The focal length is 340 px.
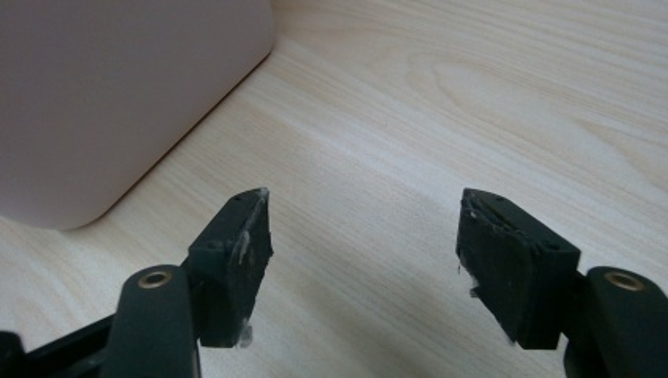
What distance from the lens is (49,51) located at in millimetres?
100

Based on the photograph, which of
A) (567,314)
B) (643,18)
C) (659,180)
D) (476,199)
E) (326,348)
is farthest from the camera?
(643,18)

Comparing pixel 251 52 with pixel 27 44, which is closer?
pixel 27 44

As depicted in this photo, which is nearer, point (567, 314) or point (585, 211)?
point (567, 314)

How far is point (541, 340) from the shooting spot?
69 mm

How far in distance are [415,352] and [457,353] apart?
0.54 inches

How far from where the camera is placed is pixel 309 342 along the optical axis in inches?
4.58

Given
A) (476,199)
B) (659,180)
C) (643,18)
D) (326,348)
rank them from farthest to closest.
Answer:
1. (643,18)
2. (659,180)
3. (326,348)
4. (476,199)

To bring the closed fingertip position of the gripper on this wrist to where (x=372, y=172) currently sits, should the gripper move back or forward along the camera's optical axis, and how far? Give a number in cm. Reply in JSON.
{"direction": "forward", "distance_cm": 3.4}

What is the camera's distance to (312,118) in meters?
0.163

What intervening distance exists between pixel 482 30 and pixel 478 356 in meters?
0.160

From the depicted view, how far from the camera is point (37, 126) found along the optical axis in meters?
0.107

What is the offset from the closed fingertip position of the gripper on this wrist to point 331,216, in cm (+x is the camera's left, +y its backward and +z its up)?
(1.0, -2.6, -0.5)

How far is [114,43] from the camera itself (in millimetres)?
114

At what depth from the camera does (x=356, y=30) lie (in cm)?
19.0

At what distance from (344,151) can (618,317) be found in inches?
4.42

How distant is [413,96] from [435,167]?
0.040 metres

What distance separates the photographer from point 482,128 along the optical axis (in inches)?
6.02

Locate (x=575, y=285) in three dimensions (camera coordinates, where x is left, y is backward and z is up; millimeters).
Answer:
(-47, -66, -19)

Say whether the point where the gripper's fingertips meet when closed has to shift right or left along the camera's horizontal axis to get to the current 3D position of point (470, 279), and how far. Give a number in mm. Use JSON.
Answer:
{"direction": "right", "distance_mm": 40}

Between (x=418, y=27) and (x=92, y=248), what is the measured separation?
7.50 inches

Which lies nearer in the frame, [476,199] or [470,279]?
[476,199]

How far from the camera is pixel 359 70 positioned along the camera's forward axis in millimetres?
176

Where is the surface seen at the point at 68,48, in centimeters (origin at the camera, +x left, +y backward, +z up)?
(8.1, -10.4, 4.3)

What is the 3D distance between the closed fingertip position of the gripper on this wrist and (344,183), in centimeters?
3.4

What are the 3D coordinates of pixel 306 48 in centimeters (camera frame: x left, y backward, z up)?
(1.5, -18.6, 7.7)

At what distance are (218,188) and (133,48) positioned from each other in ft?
0.199
